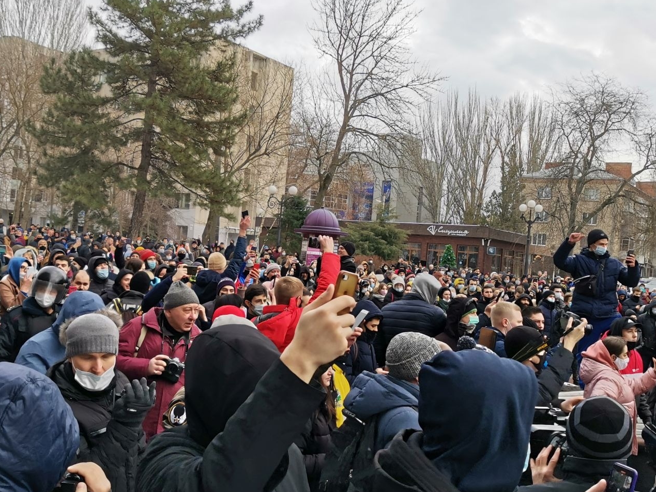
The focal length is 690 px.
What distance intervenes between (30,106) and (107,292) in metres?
31.6

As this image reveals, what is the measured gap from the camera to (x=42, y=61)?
3557 centimetres

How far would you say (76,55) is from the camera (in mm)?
26818

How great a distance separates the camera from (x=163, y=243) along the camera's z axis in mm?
26741

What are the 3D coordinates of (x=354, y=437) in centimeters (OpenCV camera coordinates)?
(12, 87, 313)

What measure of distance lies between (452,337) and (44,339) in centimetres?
380

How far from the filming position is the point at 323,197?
31.3m

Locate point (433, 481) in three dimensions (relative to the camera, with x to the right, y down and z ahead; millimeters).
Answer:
(256, 574, 1685)

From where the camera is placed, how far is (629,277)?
7985mm

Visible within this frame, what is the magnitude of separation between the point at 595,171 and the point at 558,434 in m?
39.0

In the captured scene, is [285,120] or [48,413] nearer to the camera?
[48,413]

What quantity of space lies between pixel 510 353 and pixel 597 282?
3293mm

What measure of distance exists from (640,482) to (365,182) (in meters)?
44.9

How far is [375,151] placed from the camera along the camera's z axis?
30722 millimetres

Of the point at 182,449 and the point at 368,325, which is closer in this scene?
the point at 182,449

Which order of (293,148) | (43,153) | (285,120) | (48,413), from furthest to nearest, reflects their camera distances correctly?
1. (293,148)
2. (285,120)
3. (43,153)
4. (48,413)

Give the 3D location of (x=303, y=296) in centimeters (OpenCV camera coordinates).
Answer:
(-22, 45, 608)

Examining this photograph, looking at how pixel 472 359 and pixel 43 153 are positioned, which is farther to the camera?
pixel 43 153

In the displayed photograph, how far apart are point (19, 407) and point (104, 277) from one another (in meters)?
7.55

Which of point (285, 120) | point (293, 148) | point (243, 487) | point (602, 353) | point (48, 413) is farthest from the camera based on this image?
point (293, 148)

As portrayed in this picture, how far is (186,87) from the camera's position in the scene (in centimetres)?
2616

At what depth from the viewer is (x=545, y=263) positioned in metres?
59.2

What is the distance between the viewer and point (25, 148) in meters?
40.2
